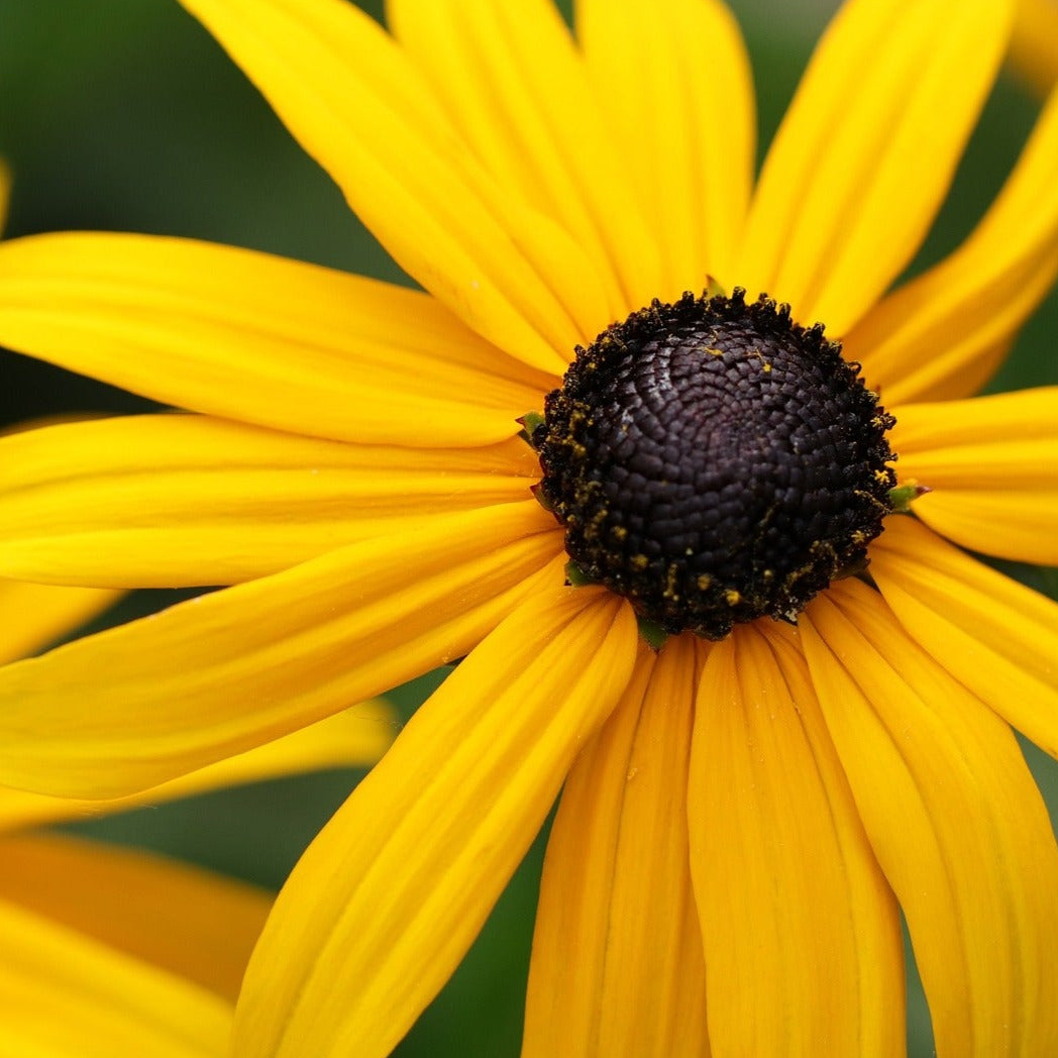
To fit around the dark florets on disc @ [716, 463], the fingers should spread 1.6 cm.
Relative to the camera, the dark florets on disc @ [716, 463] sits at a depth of 11.0 cm.
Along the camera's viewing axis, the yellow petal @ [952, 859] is 10.9 cm out.
